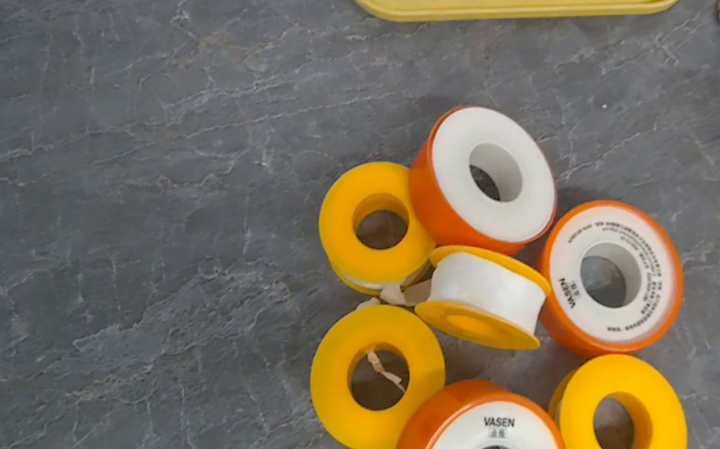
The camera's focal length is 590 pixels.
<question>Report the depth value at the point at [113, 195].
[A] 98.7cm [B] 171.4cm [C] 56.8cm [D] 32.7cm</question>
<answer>[D] 32.7cm</answer>
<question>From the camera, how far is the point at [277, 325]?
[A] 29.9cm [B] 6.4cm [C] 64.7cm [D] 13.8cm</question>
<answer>[A] 29.9cm</answer>
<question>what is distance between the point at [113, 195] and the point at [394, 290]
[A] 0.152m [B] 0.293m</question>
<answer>[A] 0.152m</answer>
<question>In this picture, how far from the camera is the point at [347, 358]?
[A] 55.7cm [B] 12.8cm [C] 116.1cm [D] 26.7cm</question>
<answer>[D] 26.7cm</answer>
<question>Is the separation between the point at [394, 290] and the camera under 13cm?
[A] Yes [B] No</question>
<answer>[B] No</answer>
